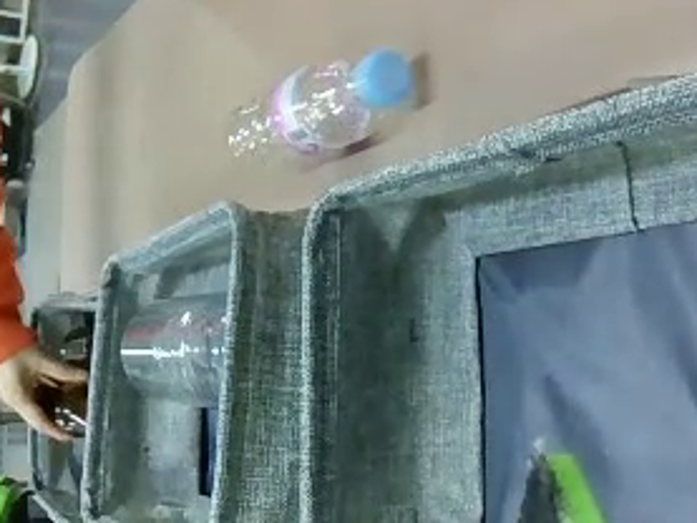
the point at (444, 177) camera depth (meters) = 0.394
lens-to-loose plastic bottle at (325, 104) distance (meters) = 0.528
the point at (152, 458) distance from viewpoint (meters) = 0.731
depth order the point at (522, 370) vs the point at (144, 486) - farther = point at (144, 486)
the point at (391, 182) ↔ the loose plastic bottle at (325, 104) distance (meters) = 0.142
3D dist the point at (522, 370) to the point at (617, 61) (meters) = 0.150
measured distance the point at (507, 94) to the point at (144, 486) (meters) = 0.450
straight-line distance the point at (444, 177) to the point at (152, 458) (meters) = 0.441
